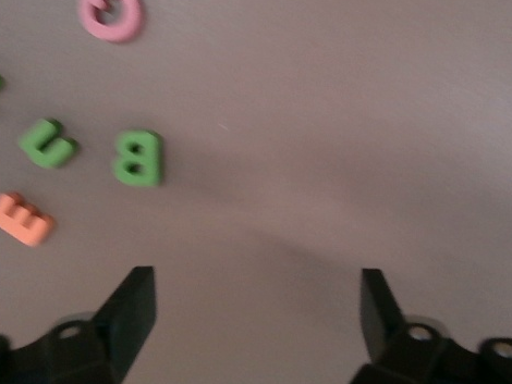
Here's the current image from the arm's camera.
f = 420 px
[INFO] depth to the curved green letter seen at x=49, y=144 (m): 0.250
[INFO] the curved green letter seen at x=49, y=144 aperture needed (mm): 28
